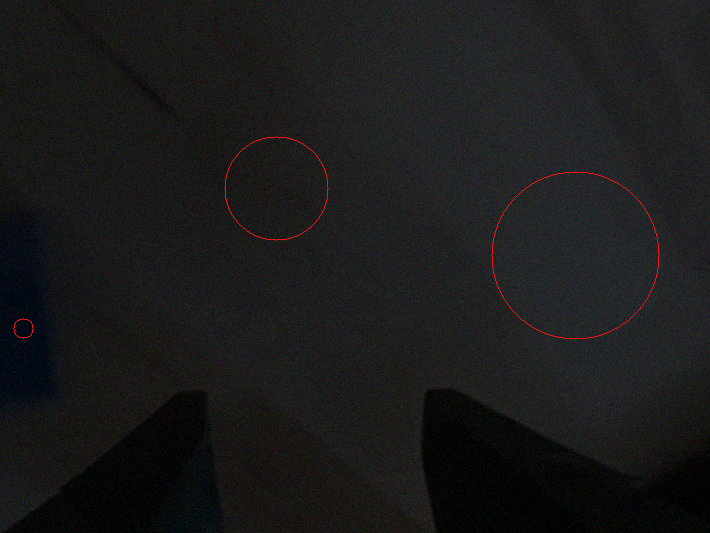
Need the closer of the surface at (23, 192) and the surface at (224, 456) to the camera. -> the surface at (23, 192)
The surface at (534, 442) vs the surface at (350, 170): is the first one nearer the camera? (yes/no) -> yes
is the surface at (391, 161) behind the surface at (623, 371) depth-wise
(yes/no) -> no
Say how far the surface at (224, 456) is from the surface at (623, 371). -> 8.5 cm
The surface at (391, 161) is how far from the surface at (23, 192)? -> 5.5 cm
